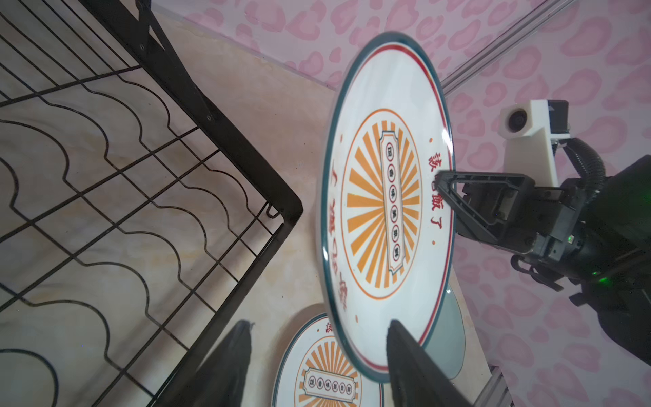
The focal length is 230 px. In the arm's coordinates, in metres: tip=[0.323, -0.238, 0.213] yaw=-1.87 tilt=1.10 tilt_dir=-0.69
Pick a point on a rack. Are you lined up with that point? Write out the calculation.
Rack: at (143, 229)
Going straight down, the gripper lands at: (202, 337)
Gap right in the picture ≈ -0.074 m
Gap up in the picture ≈ 0.086 m
Picture right, in the arm's axes = (cos(yaw), sin(yaw)) = (cos(-1.87), sin(-1.87)) = (-0.295, -0.956)
Picture up, in the arm's axes = (-sin(yaw), cos(yaw)) = (0.956, -0.295)
Move = gap right × picture right + gap up × picture up = -0.074 × (-0.295, -0.956) + 0.086 × (0.956, -0.295) = (0.104, 0.045) m
Goal = tip + move = (0.323, -0.238) + (0.104, 0.045) = (0.427, -0.193) m
Length of the move = √(0.104² + 0.045²) = 0.113 m
Lined up (within 0.02 m)? 0.113 ≥ 0.02, so no
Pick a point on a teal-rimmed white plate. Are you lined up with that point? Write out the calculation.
Teal-rimmed white plate: at (385, 231)
Going straight down, the gripper lands at: (202, 337)
Gap right in the picture ≈ 0.061 m
Gap up in the picture ≈ 0.059 m
Picture right, in the arm's axes = (cos(yaw), sin(yaw)) = (cos(-1.87), sin(-1.87)) = (-0.295, -0.956)
Picture up, in the arm's axes = (-sin(yaw), cos(yaw)) = (0.956, -0.295)
Move = gap right × picture right + gap up × picture up = 0.061 × (-0.295, -0.956) + 0.059 × (0.956, -0.295) = (0.038, -0.076) m
Goal = tip + move = (0.323, -0.238) + (0.038, -0.076) = (0.361, -0.314) m
Length of the move = √(0.038² + (-0.076)²) = 0.085 m
Lined up (within 0.02 m)? 0.085 ≥ 0.02, so no
